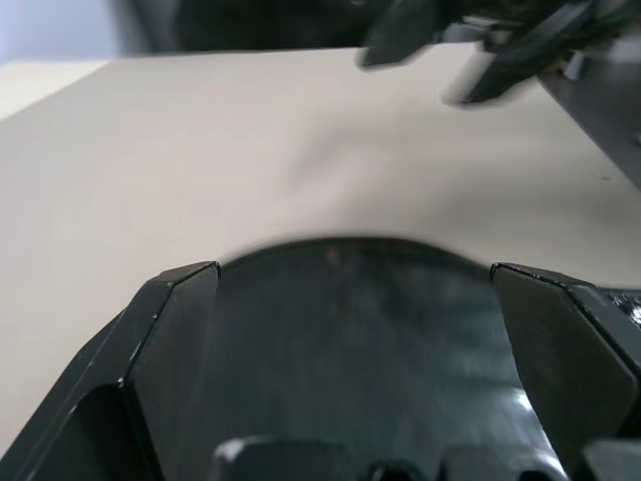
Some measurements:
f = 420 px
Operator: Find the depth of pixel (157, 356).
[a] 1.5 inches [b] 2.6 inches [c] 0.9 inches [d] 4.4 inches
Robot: [b]
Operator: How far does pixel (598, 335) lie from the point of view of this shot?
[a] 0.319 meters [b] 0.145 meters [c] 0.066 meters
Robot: [c]
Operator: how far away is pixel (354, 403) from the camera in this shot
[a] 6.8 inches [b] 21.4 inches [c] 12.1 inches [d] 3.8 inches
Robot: [a]
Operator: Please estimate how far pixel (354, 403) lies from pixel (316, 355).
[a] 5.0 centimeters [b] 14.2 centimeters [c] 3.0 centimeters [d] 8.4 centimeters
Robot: [c]
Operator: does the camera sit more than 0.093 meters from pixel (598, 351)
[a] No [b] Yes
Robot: [a]
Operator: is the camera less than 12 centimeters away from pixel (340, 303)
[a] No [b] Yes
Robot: [a]
